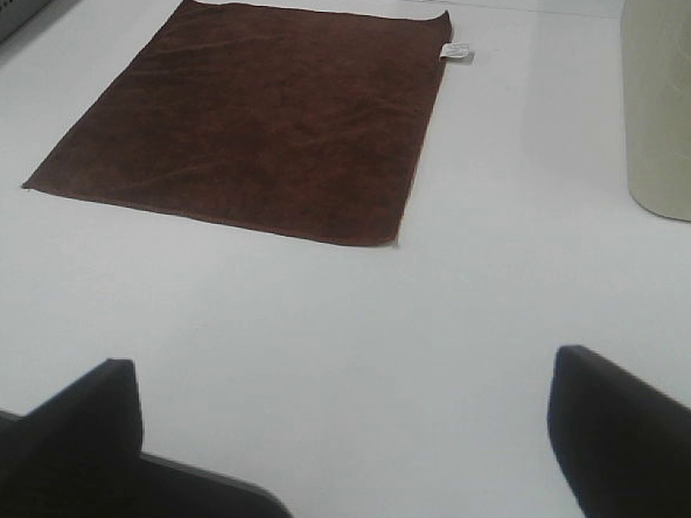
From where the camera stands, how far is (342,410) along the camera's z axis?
0.372m

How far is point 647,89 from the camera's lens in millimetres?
441

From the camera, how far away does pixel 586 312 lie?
16.21 inches

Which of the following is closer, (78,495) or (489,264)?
(78,495)

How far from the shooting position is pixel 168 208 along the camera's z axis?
47.8cm

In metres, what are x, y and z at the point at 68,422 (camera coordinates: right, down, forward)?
(-0.043, 0.025, 0.092)

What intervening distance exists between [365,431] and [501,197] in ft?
0.737

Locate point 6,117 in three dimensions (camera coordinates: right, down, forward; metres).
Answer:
(-0.322, -0.135, 0.553)

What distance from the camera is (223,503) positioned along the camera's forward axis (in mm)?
339

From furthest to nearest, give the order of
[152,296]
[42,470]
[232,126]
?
[232,126]
[152,296]
[42,470]

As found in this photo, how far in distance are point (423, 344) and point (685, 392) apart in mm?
164

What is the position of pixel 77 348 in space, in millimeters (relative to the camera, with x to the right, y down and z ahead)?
(-184, 61, 403)

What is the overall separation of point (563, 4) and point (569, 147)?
0.778 ft

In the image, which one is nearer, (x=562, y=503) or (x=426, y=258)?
(x=562, y=503)

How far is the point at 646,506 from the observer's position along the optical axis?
0.090 meters

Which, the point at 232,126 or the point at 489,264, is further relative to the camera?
the point at 232,126

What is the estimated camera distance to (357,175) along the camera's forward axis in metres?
0.495

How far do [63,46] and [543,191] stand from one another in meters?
0.515

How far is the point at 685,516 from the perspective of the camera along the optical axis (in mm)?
79

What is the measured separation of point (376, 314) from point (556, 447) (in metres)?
0.295

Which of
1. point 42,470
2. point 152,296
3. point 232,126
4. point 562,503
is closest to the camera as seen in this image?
point 42,470

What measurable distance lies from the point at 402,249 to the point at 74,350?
244 mm

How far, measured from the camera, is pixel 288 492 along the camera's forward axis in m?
0.344
